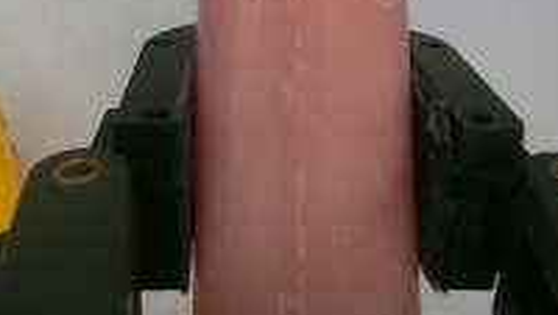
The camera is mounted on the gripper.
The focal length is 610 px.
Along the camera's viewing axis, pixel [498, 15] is 27.0 centimeters out.
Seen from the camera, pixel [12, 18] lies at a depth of 25.6 centimeters.
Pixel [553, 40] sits 26.8 centimeters from the camera.
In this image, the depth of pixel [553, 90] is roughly 26.0 centimeters.
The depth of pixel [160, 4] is 26.2 centimeters.
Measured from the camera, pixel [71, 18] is 25.7 centimeters away.
